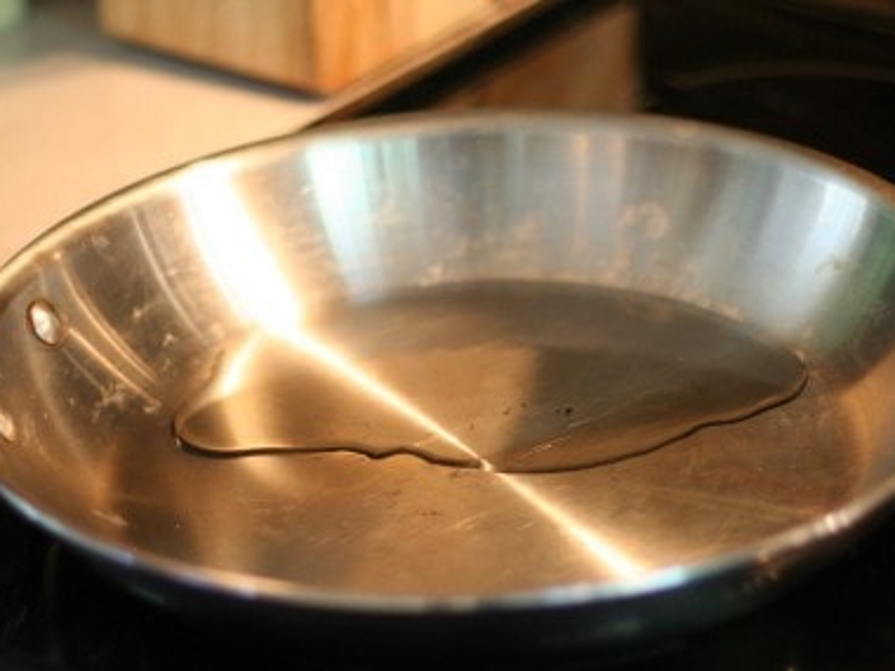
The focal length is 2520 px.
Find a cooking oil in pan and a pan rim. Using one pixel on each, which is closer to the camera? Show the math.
Cooking oil in pan: pixel (486, 377), depth ≈ 74.6 cm
Pan rim: pixel (568, 589), depth ≈ 57.2 cm
Compare the depths: 57.2 < 74.6
Closer: pan rim
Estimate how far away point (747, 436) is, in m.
0.704
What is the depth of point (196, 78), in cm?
96.9
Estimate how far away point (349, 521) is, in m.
0.680
